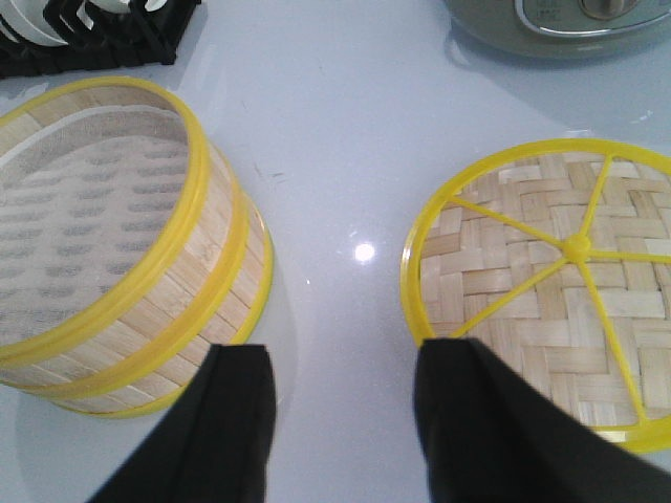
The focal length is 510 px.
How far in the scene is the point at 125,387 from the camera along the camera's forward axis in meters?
0.331

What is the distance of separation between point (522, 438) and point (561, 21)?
390 mm

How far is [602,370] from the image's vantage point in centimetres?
29.1

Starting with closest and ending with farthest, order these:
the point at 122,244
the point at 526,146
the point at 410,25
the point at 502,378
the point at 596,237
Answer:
the point at 502,378 < the point at 596,237 < the point at 122,244 < the point at 526,146 < the point at 410,25

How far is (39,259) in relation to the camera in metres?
0.359

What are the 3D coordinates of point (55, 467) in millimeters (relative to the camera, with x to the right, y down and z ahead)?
(-200, 165, 376)

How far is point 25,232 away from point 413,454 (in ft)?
1.016

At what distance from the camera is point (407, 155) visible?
0.442m

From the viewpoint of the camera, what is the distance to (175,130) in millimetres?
377

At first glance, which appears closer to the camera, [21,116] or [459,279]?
[459,279]

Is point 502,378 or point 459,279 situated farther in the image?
point 459,279

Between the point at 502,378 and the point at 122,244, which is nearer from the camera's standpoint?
the point at 502,378

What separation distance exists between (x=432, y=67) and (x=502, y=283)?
0.250 m

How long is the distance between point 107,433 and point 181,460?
35.1cm

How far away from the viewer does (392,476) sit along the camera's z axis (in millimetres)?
318

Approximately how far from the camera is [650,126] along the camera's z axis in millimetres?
397

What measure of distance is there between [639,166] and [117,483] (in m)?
0.382

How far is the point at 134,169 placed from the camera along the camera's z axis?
0.381 m

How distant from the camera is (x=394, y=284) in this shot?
38.3 centimetres

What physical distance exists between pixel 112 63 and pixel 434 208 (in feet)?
1.456

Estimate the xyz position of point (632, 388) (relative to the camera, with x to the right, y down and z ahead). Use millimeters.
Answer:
(165, 81, 285)

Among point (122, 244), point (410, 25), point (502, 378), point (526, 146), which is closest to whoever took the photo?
point (502, 378)

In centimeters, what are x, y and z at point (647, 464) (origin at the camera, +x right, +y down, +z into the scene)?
(4.2, 3.0, 6.9)
